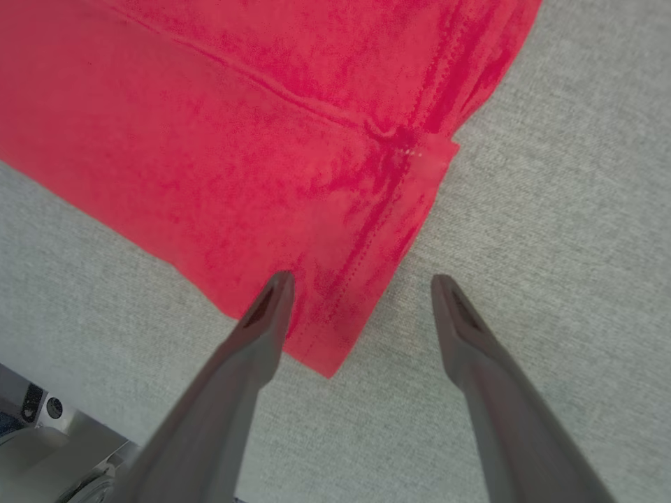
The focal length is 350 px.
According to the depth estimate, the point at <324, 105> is 12.7 centimeters from the camera.
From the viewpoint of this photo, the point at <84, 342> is 17.1 centimeters away.
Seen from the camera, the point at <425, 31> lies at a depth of 11.7 centimeters.
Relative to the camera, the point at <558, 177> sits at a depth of 12.0 centimeters.
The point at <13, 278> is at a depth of 17.0 centimeters.
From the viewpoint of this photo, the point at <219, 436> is 6.2 centimeters away.
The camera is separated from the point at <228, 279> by 14.5 centimeters.
